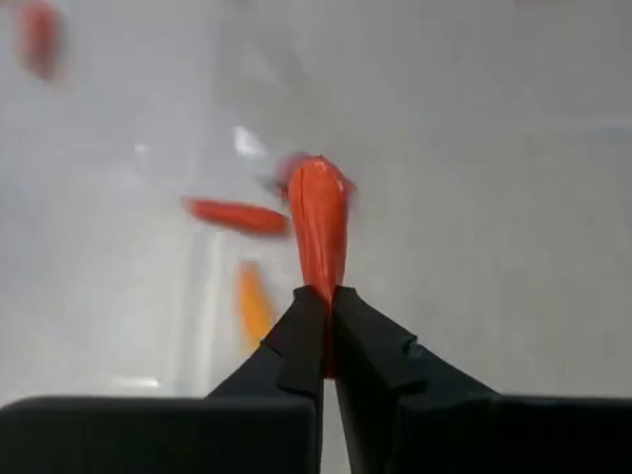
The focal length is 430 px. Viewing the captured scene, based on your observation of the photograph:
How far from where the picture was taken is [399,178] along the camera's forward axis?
248 millimetres

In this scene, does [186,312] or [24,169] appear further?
[24,169]

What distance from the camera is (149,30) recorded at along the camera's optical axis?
27.3cm

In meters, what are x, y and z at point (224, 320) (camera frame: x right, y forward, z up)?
(-0.048, 0.220, -0.044)

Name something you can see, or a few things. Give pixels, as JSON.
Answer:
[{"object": "thin orange-red carrot-like stick", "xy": [317, 224]}]

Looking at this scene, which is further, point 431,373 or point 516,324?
point 516,324

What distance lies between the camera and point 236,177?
0.244 m

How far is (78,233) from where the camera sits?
231 mm

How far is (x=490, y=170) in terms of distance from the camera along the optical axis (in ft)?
0.824

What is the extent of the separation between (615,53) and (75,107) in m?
0.338

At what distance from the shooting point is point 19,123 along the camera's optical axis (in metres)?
0.250

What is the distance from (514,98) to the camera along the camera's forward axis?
0.874 feet

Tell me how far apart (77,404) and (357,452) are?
0.060 meters

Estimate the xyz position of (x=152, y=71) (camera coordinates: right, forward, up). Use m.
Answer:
(-0.104, 0.264, 0.105)

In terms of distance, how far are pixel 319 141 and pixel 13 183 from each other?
182 mm

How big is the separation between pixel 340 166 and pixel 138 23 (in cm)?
16.8

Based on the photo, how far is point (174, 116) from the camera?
255 mm

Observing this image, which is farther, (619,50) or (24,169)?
(619,50)
